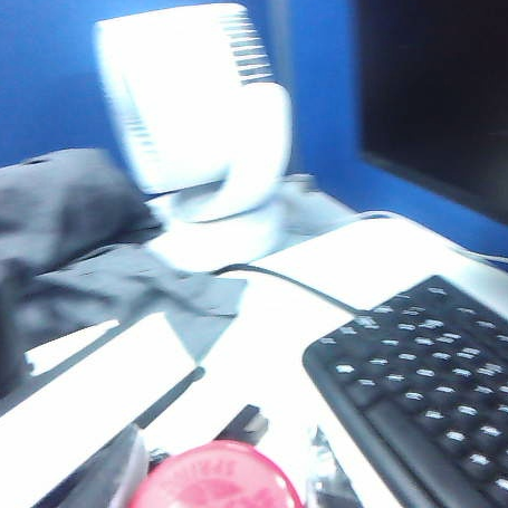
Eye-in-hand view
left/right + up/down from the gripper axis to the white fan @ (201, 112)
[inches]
Move 2.7 inches to the left and 2.8 inches down.
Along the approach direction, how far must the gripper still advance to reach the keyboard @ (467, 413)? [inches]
That'd be 5.9 inches.
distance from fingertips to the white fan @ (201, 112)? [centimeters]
The gap is 43.1 centimeters.
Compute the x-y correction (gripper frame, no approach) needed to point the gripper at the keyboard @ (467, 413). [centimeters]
The alignment correction needed for the keyboard @ (467, 413) in the tool frame is 12.6 centimeters to the right and 17.3 centimeters down.
